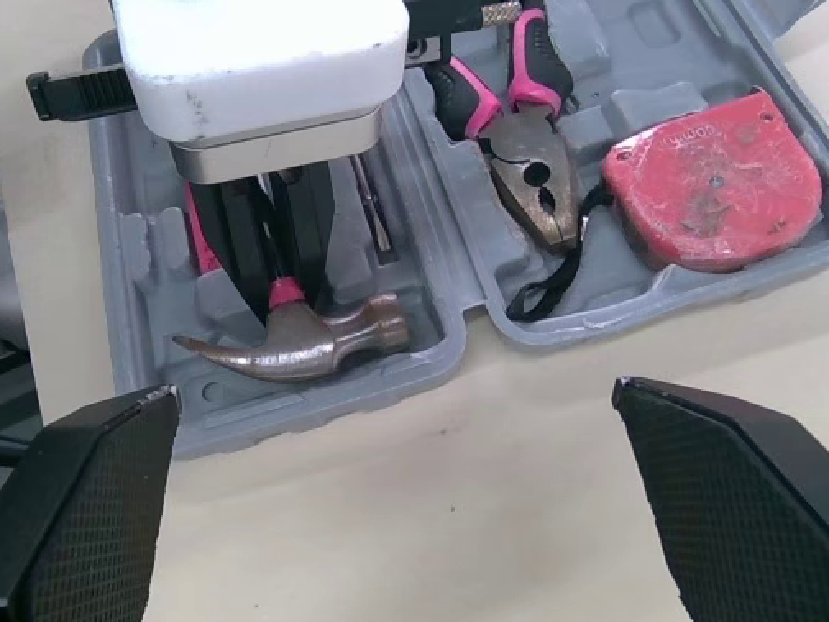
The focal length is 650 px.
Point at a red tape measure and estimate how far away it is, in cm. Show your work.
Position in the image: (711, 166)
Edge pixels: (627, 223), (808, 154)
Apparent size = √((808 − 627)² + (223 − 154)²) = 194 px
Actual size ≈ 6.0 cm
Distance from the camera = focal length × actual size ÷ apparent size = 650 × 6.0 ÷ 194 = 20.1 cm
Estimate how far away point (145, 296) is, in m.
0.244
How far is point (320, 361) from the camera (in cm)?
20.8
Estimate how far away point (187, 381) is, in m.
0.229
